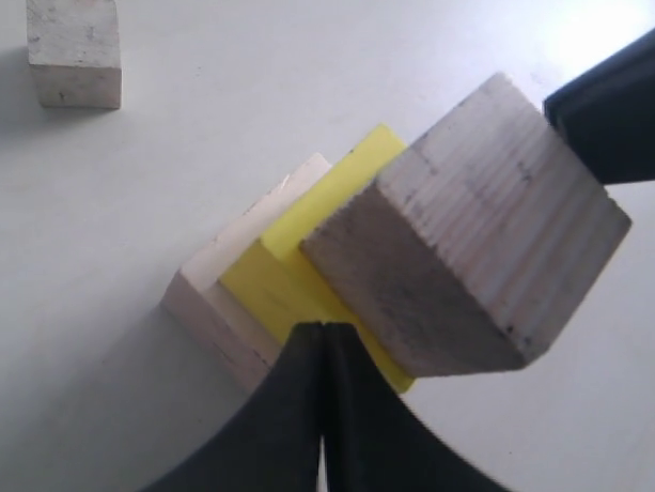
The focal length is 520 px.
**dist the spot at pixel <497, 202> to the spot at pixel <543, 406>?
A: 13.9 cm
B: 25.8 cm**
B

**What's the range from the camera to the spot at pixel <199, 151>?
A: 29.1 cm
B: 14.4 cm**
A

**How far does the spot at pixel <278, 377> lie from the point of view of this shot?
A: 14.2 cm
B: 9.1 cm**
B

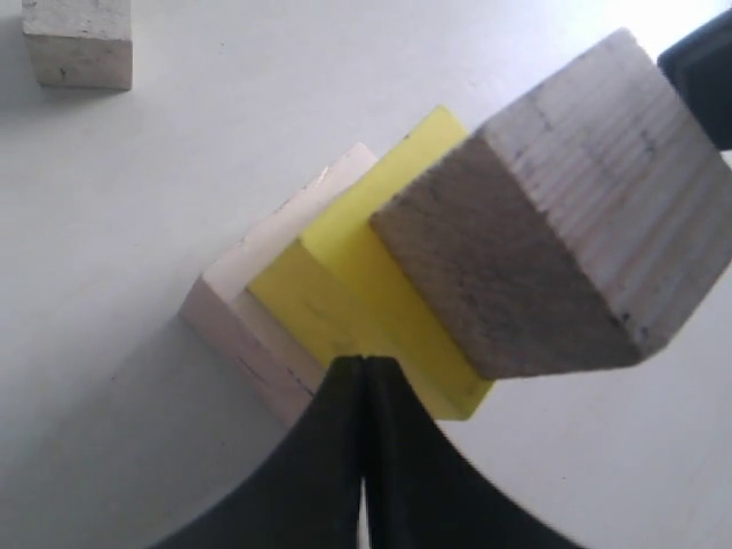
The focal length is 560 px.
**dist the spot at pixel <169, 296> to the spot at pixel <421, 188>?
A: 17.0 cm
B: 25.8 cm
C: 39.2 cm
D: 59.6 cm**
A

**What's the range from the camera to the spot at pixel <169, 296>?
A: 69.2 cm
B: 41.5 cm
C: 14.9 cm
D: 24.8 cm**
D

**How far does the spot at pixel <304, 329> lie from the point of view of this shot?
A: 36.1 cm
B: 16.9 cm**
B

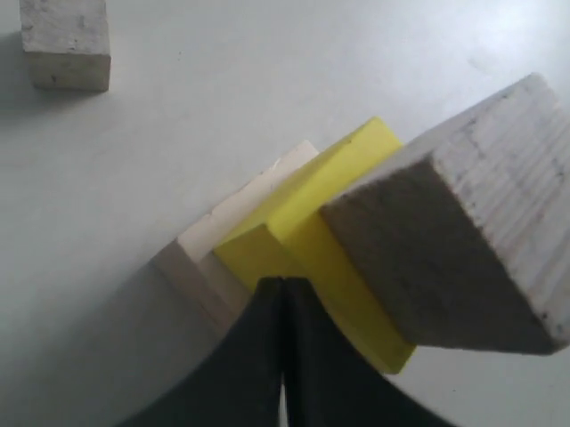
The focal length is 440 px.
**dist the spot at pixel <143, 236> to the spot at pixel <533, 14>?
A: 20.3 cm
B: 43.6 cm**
B

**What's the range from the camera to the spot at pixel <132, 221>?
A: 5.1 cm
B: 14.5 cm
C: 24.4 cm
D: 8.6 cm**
C

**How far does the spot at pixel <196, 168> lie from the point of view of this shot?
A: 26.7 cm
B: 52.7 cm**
A

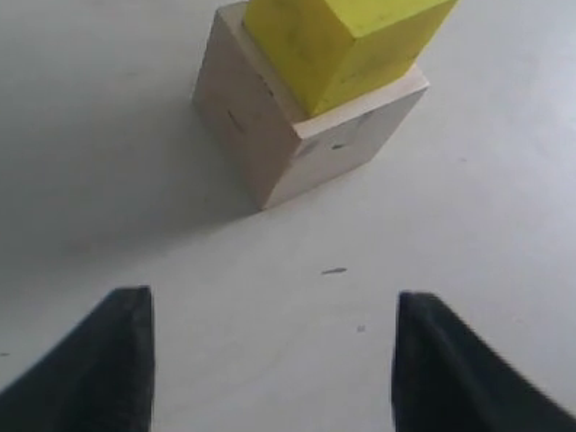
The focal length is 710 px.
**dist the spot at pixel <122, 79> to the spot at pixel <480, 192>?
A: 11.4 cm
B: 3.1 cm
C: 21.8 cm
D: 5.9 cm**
C

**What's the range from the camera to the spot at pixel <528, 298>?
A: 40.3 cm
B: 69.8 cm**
A

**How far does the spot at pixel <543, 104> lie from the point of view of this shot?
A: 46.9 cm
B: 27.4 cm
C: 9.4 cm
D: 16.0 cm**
A

